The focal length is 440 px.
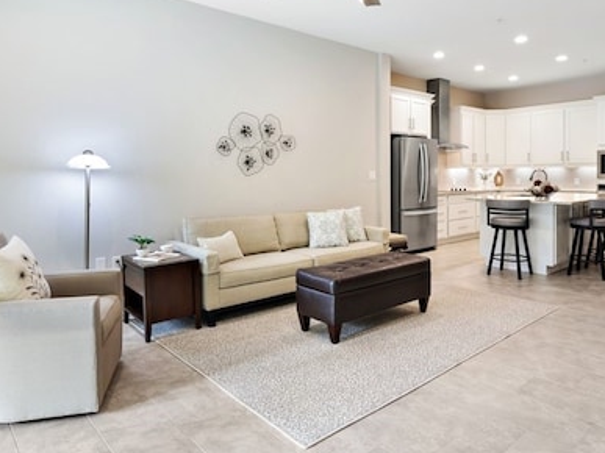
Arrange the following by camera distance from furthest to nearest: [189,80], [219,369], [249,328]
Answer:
[189,80] → [249,328] → [219,369]

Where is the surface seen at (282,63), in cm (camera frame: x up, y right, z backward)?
(203, -24, -533)

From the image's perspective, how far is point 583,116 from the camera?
25.6 feet

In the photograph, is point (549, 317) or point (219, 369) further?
point (549, 317)

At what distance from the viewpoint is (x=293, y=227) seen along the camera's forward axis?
5.19 metres

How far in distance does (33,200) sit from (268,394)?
2.64 meters

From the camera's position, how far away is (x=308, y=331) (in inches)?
148

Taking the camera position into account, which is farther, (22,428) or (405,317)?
(405,317)

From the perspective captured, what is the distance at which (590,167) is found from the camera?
8.03 metres

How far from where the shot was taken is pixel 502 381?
278 centimetres

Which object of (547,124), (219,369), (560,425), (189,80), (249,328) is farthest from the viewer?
(547,124)

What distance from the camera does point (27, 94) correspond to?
12.2 feet

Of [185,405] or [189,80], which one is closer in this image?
[185,405]

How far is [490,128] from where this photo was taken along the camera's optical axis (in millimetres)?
8964

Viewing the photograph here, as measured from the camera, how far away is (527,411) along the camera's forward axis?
8.02ft

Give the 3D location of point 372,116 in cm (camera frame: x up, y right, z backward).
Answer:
(167, 107, -651)

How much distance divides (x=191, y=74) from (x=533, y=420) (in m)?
4.18

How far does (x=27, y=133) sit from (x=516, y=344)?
4.26 m

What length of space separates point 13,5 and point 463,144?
7339 mm

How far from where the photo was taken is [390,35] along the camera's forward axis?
5523mm

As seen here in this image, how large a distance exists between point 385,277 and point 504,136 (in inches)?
265

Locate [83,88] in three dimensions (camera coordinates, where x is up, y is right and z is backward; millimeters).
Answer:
(1256, -1961, -3979)

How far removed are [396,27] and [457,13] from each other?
777mm
